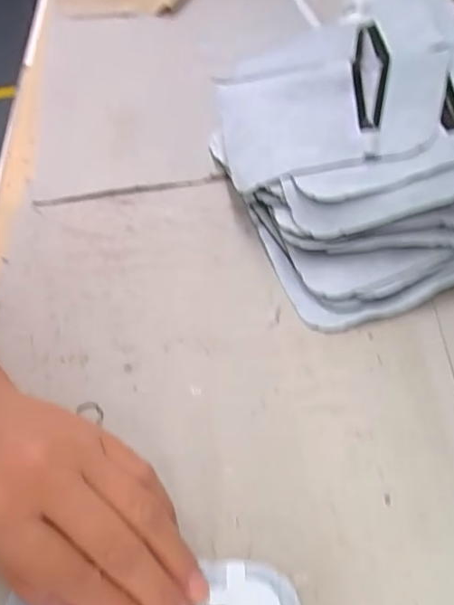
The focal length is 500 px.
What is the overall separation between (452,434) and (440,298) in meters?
0.086

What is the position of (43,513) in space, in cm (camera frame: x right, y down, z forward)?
(-7.0, 8.1, 18.6)

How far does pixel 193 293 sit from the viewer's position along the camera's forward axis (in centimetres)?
32.2

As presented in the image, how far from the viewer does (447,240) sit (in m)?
0.303

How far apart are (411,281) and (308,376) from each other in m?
0.088

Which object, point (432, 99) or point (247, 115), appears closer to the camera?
point (432, 99)

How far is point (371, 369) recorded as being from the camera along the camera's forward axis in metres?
0.274

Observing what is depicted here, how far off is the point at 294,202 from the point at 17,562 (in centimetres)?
23.5

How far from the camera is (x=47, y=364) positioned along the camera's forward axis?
292mm

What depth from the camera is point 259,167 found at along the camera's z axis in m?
0.323

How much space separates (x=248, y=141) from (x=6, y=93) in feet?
6.100

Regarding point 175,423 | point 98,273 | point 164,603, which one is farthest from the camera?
point 98,273

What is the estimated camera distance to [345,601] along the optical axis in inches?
7.99

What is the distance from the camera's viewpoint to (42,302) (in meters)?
0.319

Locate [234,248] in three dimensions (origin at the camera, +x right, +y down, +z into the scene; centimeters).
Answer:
(0.5, -3.4, 34.5)

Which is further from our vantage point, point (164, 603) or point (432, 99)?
point (432, 99)

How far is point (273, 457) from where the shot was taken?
0.246 meters

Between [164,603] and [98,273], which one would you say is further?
[98,273]

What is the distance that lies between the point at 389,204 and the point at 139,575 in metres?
0.231

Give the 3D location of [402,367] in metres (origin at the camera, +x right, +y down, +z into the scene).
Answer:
(0.098, 0.037, 0.275)

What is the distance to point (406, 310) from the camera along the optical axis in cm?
29.7

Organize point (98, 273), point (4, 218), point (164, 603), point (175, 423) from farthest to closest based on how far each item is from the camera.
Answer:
1. point (4, 218)
2. point (98, 273)
3. point (175, 423)
4. point (164, 603)

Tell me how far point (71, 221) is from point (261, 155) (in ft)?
0.471
